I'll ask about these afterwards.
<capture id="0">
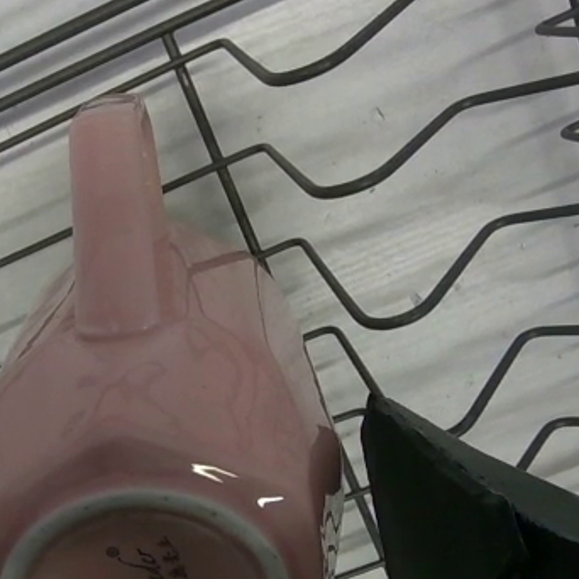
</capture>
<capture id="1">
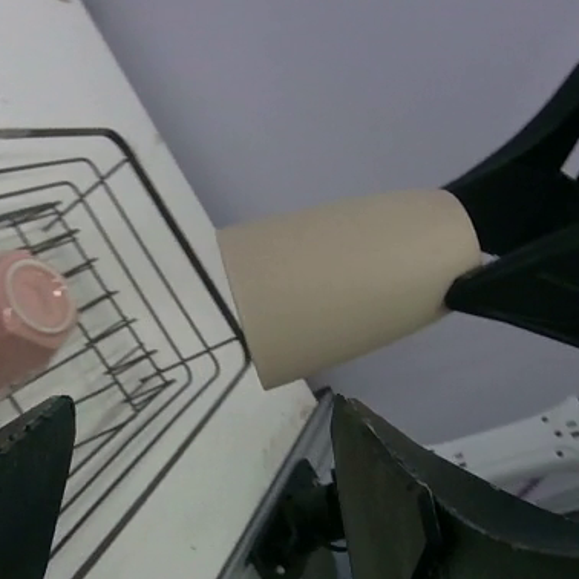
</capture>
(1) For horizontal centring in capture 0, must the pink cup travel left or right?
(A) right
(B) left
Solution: (A) right
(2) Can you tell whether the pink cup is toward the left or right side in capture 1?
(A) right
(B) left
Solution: (B) left
